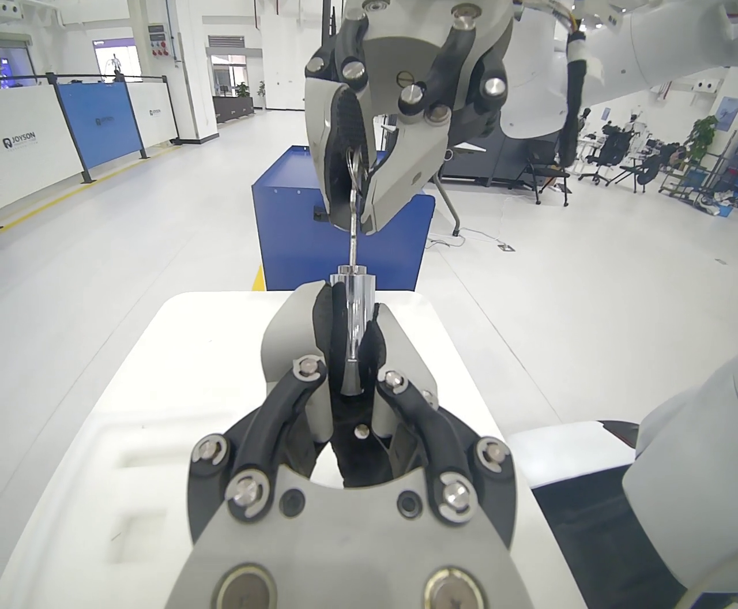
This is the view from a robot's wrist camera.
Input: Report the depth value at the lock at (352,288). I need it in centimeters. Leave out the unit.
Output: 11.1
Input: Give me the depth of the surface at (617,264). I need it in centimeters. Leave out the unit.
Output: 238.1
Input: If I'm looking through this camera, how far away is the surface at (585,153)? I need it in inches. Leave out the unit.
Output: 197.1
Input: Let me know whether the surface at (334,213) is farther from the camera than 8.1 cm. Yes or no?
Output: Yes.
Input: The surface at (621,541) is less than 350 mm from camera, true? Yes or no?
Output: No.
